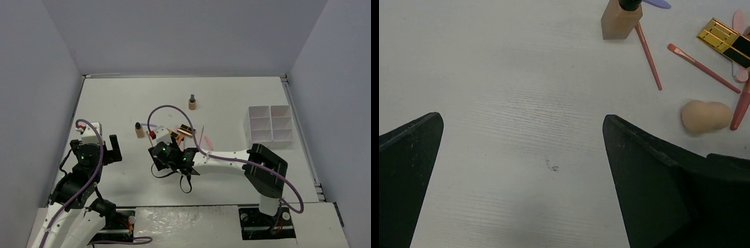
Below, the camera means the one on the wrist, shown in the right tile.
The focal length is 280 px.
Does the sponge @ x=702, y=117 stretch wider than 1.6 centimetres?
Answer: Yep
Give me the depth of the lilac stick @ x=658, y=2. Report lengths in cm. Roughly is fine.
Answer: 38
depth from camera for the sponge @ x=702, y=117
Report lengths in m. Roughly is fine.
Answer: 0.30
